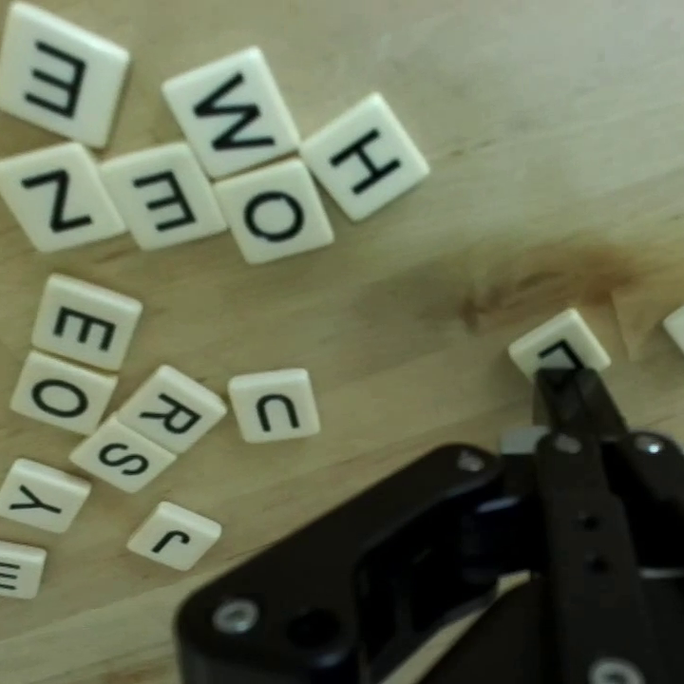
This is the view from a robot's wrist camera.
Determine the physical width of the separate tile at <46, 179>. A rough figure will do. Maybe 0.02 m.
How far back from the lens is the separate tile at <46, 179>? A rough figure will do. The depth is 0.13 m.
